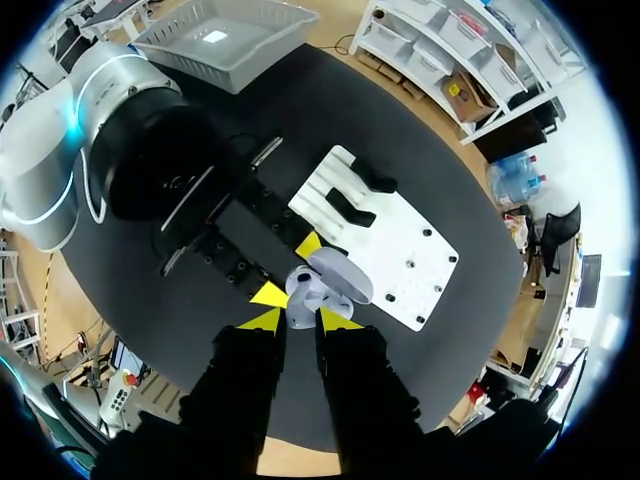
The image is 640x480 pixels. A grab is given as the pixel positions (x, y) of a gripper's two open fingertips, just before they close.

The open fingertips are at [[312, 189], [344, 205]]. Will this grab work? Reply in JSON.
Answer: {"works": false, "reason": "finger_hits_object"}

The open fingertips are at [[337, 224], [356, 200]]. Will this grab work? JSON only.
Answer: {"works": true}

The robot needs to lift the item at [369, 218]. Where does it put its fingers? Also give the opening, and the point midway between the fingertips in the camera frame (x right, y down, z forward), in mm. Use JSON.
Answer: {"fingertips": [[336, 222], [353, 198]], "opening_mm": 42, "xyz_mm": [50, -30, 278]}

